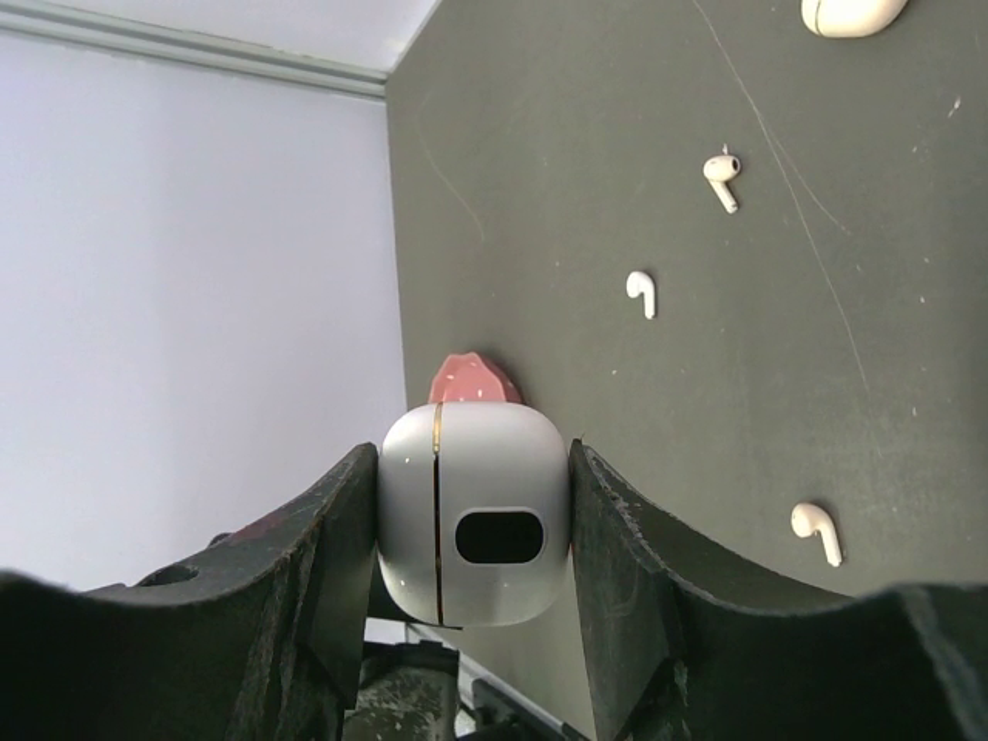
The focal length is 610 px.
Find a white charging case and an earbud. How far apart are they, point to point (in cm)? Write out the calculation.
White charging case: at (471, 471), depth ≈ 13.2 cm
Earbud: at (811, 521), depth ≈ 29.3 cm
Difference across the image ≈ 16.8 cm
Depth difference = 29.3 - 13.2 = 16.1 cm
Total distance = √(difference across the image² + depth difference²) = √(16.8² + 16.1²) = 23.3 cm
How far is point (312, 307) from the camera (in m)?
0.780
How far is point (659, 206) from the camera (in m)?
0.383
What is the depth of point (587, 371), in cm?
45.5
